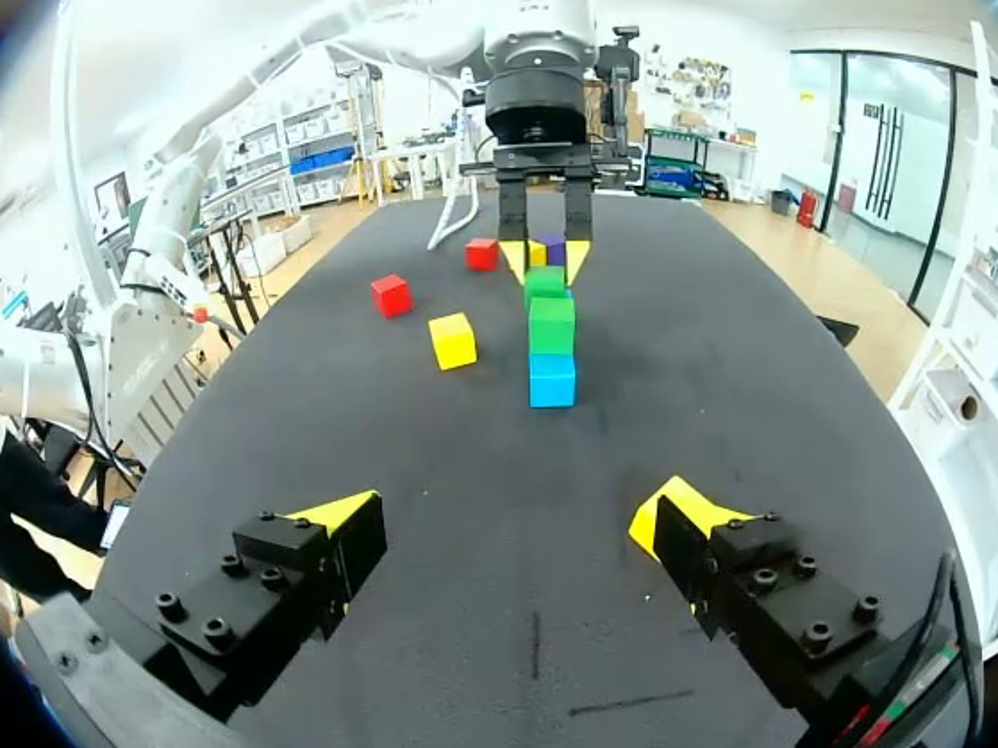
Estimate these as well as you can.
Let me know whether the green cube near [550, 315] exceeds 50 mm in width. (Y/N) N
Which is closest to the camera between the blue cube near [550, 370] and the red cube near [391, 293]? the blue cube
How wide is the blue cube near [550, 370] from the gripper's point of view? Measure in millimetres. ~29 mm
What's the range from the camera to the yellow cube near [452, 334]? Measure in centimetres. ~28.2 cm
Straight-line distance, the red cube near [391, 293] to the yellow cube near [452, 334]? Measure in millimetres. ~114 mm
